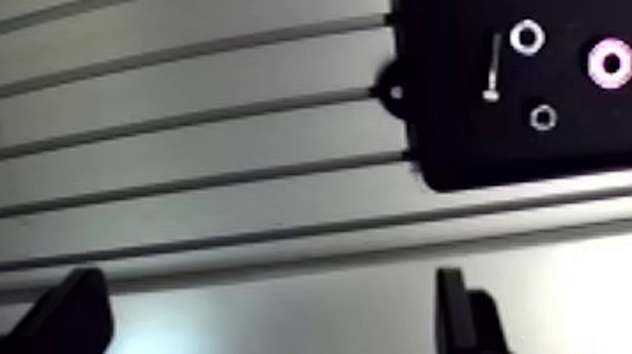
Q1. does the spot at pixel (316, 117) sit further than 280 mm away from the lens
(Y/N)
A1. Y

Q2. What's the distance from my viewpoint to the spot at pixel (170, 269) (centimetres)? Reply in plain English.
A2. The camera sees the spot at pixel (170, 269) at a depth of 54.2 cm.

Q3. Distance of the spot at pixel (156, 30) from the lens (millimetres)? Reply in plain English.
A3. From where the picture was taken, the spot at pixel (156, 30) is about 475 mm away.

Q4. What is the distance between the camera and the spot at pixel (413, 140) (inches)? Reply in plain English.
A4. The spot at pixel (413, 140) is at a depth of 18.8 in.

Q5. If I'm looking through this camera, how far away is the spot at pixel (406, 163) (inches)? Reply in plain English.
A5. The camera is separated from the spot at pixel (406, 163) by 19.4 in.

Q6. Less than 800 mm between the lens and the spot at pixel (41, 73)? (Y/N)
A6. Y

